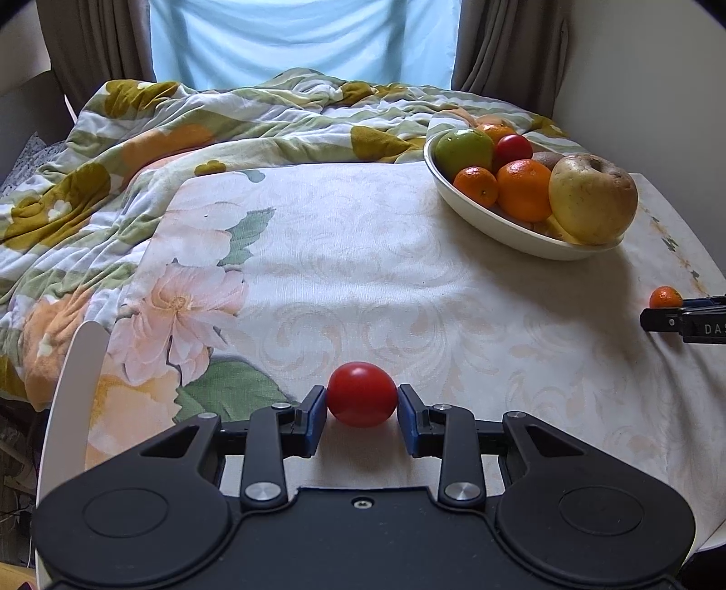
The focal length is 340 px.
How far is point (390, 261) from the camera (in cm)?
22.3
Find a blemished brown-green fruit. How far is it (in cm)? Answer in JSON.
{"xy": [593, 195], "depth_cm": 17.1}
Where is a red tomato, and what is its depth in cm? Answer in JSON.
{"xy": [361, 396], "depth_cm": 13.5}
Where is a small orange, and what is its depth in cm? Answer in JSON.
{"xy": [477, 183], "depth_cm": 22.9}
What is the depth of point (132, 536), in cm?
4.0
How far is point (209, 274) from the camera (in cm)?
21.0
